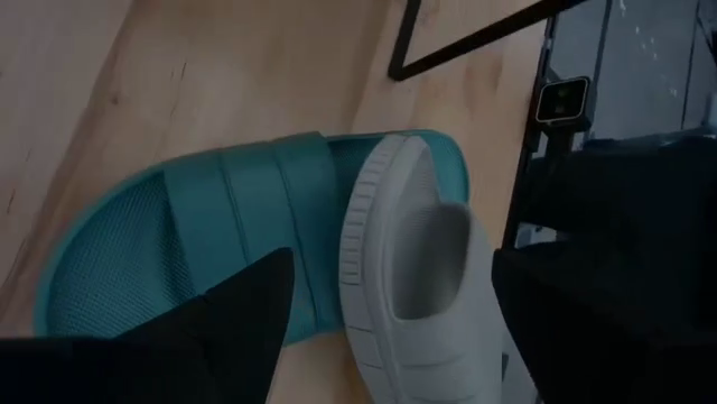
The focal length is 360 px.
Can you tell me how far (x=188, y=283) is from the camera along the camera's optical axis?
158mm

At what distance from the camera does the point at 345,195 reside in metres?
0.18

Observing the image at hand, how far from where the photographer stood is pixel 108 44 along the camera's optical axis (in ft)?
0.58

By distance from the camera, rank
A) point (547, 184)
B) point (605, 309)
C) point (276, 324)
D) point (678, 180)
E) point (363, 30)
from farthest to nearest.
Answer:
point (678, 180), point (547, 184), point (363, 30), point (276, 324), point (605, 309)

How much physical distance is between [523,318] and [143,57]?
0.678 ft

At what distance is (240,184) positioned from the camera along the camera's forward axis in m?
0.16

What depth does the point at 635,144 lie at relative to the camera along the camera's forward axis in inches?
29.73

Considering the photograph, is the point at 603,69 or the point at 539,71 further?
the point at 603,69

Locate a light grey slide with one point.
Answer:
(420, 293)

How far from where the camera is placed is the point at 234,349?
0.07 metres

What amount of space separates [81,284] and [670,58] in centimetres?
415.3

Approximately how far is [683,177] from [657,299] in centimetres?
21.1

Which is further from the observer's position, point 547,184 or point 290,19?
point 547,184

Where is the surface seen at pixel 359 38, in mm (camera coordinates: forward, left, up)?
(261, 1, 120)

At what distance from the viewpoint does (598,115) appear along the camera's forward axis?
2273 millimetres

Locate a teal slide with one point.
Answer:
(213, 225)

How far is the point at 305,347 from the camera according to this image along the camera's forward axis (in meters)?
0.24

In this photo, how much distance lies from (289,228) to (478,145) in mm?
233

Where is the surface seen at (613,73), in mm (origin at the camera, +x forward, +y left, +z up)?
(2385, -1677, 875)
